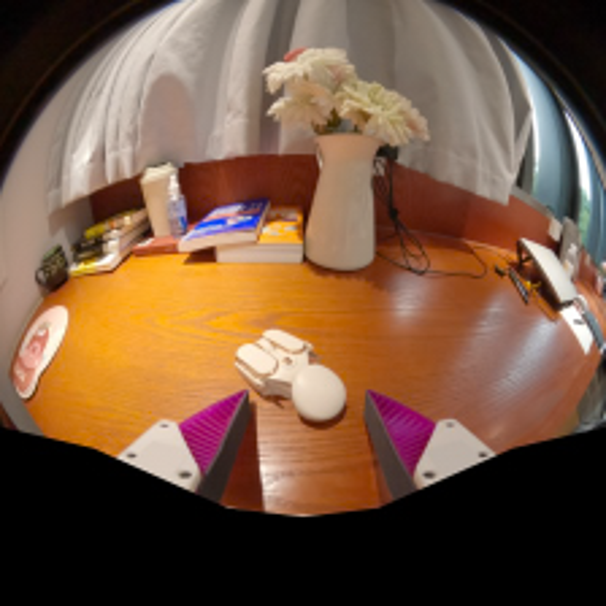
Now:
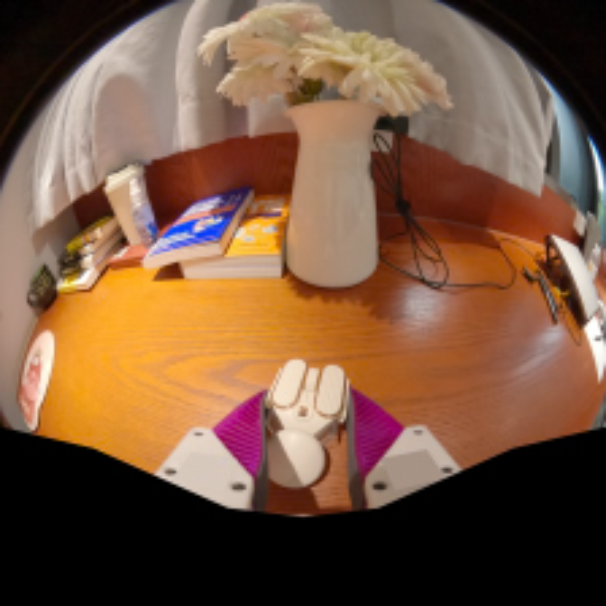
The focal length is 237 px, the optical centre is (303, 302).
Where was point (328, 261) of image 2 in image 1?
[339, 248]
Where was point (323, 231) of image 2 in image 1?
[337, 226]
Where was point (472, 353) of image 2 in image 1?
[451, 314]
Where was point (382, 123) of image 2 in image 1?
[381, 151]
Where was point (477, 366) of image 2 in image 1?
[457, 323]
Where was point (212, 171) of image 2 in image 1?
[236, 182]
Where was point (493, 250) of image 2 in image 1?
[467, 254]
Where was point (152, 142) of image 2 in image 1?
[190, 146]
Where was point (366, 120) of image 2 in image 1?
[371, 148]
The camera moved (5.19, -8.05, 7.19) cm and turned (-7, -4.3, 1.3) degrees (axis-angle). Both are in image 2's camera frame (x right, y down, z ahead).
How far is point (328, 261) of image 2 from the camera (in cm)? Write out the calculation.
Same point in image 1: (339, 248)
Lens distortion: small
Without the rotation = (339, 248) rotated by (7, 4.3, -1.3) degrees = (358, 214)
Shift in y = 214 - 261 = -47 px
Pixels from centre = 214 - 302 = -88 px
Depth = (focal length * move down - pixels from centre * move ahead) / shift = (237 * (-8.05) - (-88) * 7.19) / (-47) = (-1907.85 - (-632.72)) / (-47) = -1275.13 / (-47) = 27.1 cm
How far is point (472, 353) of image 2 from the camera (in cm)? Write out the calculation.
Same point in image 1: (451, 314)
Lens distortion: too large to triangulate
Depth ≈ 21.4 cm
